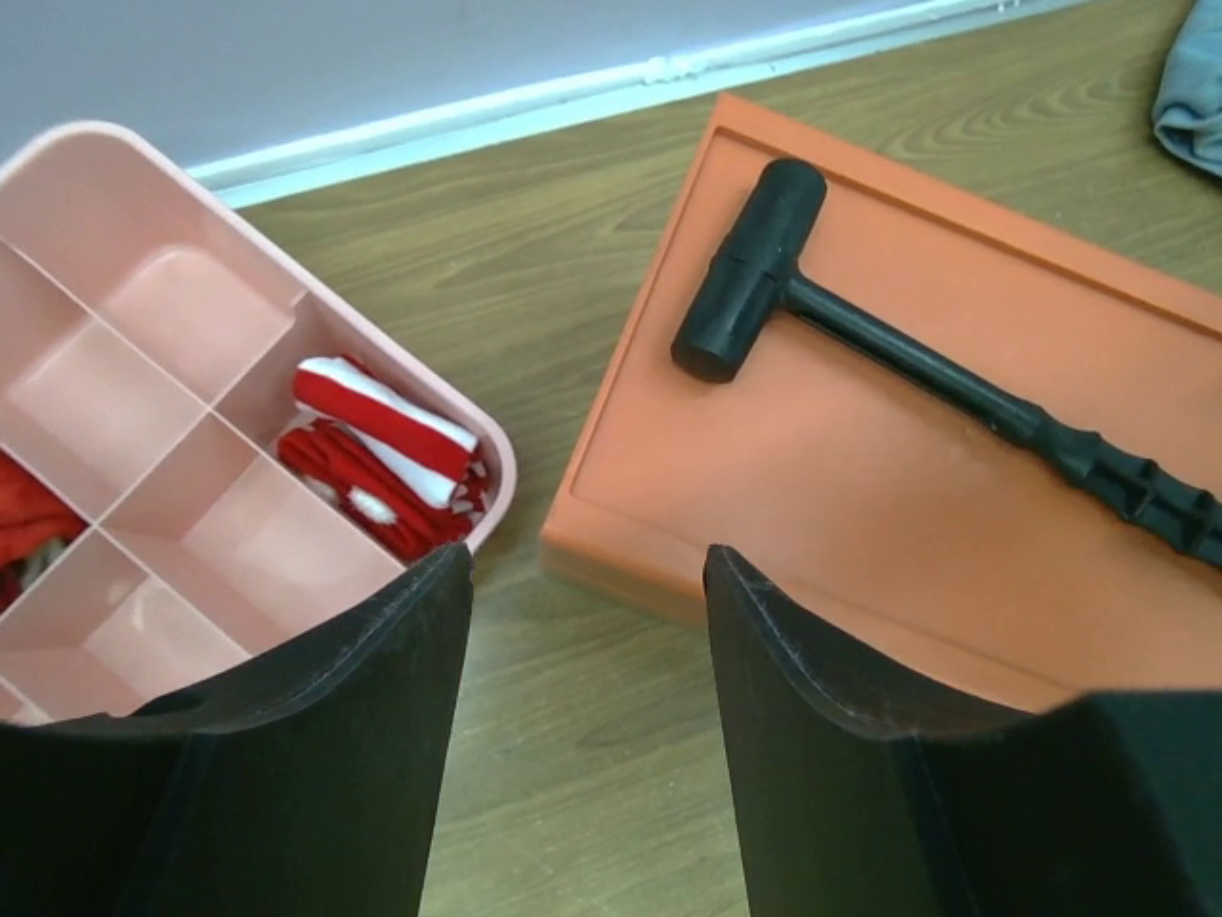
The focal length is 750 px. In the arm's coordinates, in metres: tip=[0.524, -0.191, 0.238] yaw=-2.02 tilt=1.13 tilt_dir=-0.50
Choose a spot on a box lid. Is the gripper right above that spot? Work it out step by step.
Box lid: at (820, 495)
Going straight down, the gripper lands at: (550, 617)
Error right in the image ≈ 0.077 m
Error up in the image ≈ 0.029 m
Image right, in the arm's axes = (cos(yaw), sin(yaw)) = (cos(-2.02), sin(-2.02)) = (-0.434, -0.901)
Image up, in the arm's axes = (-sin(yaw), cos(yaw)) = (0.901, -0.434)
Move = error right × image right + error up × image up = 0.077 × (-0.434, -0.901) + 0.029 × (0.901, -0.434) = (-0.007, -0.082) m
Goal = tip + move = (0.524, -0.191) + (-0.007, -0.082) = (0.517, -0.273) m
Length of the move = √((-0.007)² + (-0.082)²) = 0.082 m
Lined up (within 0.02 m)? 0.082 ≥ 0.02, so no
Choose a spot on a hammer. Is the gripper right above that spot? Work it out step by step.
Hammer: at (764, 287)
Going straight down, the gripper lands at: (550, 617)
Error right in the image ≈ 0.055 m
Error up in the image ≈ 0.086 m
Image right, in the arm's axes = (cos(yaw), sin(yaw)) = (cos(-2.02), sin(-2.02)) = (-0.434, -0.901)
Image up, in the arm's axes = (-sin(yaw), cos(yaw)) = (0.901, -0.434)
Move = error right × image right + error up × image up = 0.055 × (-0.434, -0.901) + 0.086 × (0.901, -0.434) = (0.054, -0.087) m
Goal = tip + move = (0.524, -0.191) + (0.054, -0.087) = (0.578, -0.278) m
Length of the move = √(0.054² + (-0.087)²) = 0.102 m
Lined up (within 0.02 m)? 0.102 ≥ 0.02, so no
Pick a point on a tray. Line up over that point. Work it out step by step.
Tray: at (180, 306)
Going straight down, the gripper lands at: (550, 617)
Error right in the image ≈ -0.184 m
Error up in the image ≈ 0.147 m
Image right, in the arm's axes = (cos(yaw), sin(yaw)) = (cos(-2.02), sin(-2.02)) = (-0.434, -0.901)
Image up, in the arm's axes = (-sin(yaw), cos(yaw)) = (0.901, -0.434)
Move = error right × image right + error up × image up = -0.184 × (-0.434, -0.901) + 0.147 × (0.901, -0.434) = (0.212, 0.102) m
Goal = tip + move = (0.524, -0.191) + (0.212, 0.102) = (0.736, -0.089) m
Length of the move = √(0.212² + 0.102²) = 0.235 m
Lined up to begin with (within 0.02 m)? 0.235 ≥ 0.02, so no
